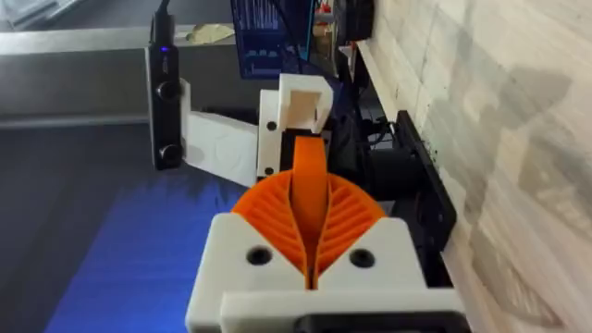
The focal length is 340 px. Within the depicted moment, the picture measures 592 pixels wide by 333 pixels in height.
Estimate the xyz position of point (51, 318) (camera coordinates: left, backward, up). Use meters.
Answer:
(1.365, -1.853, -0.864)

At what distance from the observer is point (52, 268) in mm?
2038

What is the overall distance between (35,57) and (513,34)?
324.3cm

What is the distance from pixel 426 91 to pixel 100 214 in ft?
8.18

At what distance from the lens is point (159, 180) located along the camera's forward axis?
100.63 inches

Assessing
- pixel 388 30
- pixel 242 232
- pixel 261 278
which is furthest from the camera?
pixel 388 30

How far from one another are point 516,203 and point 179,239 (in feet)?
7.34

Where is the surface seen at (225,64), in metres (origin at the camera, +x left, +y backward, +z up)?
(0.626, -2.834, 0.816)

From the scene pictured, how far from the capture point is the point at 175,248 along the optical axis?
2167 mm

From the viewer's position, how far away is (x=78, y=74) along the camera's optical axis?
2652 millimetres

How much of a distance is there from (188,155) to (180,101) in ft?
0.18

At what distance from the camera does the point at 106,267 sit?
2.06m

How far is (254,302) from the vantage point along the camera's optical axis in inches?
3.90

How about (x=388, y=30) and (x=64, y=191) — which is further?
(x=64, y=191)

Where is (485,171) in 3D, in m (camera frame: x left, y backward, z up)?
(-0.156, -0.285, -0.008)

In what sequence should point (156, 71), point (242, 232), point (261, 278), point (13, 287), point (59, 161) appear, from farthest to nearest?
point (59, 161) > point (13, 287) > point (156, 71) > point (242, 232) > point (261, 278)

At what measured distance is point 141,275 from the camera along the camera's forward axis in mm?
2034

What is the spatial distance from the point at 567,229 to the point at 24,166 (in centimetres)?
332.5

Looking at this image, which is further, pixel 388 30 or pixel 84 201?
pixel 84 201

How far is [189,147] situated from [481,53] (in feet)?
0.92

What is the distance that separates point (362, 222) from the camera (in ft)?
0.52

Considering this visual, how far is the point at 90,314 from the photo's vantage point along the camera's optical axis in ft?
6.14

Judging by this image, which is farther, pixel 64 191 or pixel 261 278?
pixel 64 191
